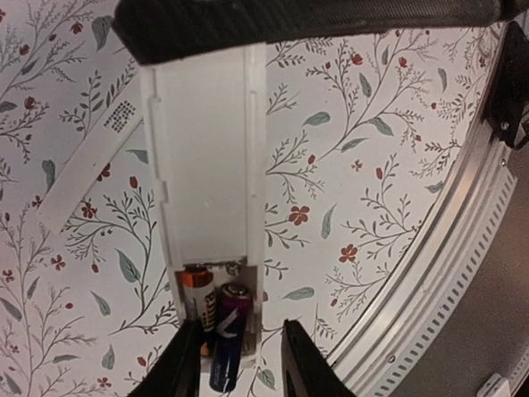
* **fingertip offset to the batteries at column 231, row 325:** left by 3 millimetres, up by 3 millimetres, forward by 2 millimetres
* **fingertip offset to the remote at column 208, row 147:** left by 8 millimetres, up by 64 millimetres, forward by 5 millimetres
* **the flat white cover at column 92, row 169 side-to-side offset relative to the gripper:** left by 121 millimetres
* **the flat white cover at column 92, row 169 forward offset from the gripper tips along the tool axis:** 148 millimetres
